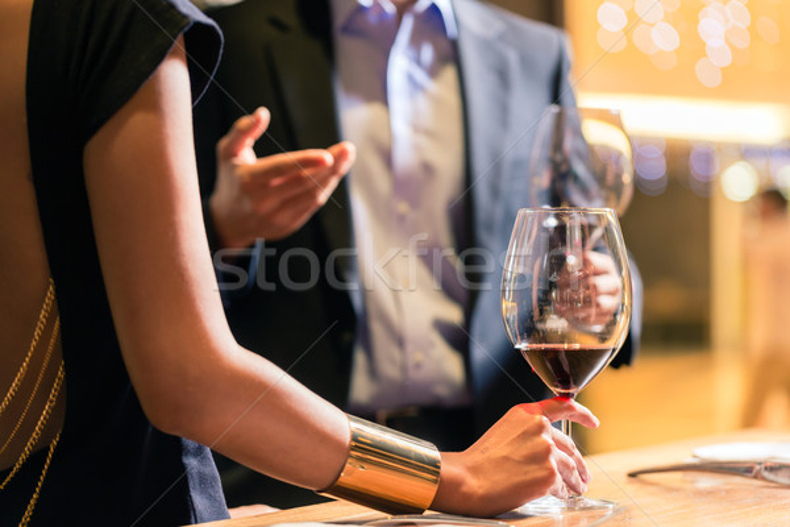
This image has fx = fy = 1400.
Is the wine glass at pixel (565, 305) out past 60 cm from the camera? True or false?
True

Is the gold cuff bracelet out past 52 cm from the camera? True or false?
True

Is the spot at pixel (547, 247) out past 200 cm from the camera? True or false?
False

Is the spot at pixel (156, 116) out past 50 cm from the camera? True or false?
True

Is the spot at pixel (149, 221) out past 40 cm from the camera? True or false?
True

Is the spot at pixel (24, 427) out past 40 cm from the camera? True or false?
True

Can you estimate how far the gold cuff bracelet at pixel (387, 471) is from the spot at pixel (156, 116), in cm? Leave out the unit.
29.3

